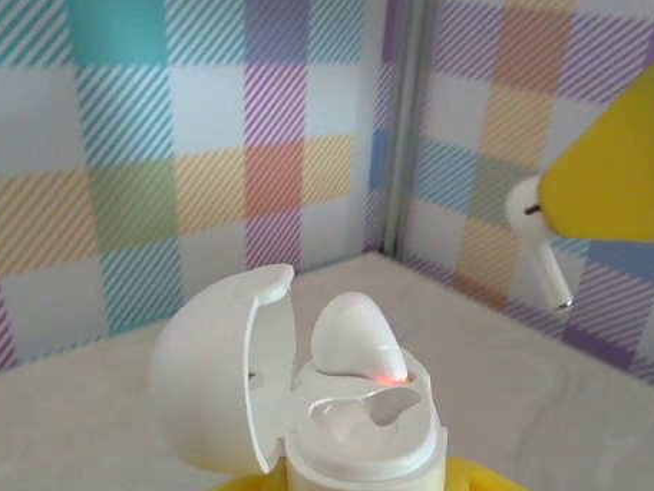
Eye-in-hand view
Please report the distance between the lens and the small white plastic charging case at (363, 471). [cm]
6.2 centimeters

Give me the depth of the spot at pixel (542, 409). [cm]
50.5 centimeters

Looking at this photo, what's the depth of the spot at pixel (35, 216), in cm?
51.7 centimeters

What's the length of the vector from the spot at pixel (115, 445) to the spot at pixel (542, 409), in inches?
14.7 inches

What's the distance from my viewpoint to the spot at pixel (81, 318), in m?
0.574 meters

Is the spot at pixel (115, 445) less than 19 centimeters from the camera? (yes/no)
no

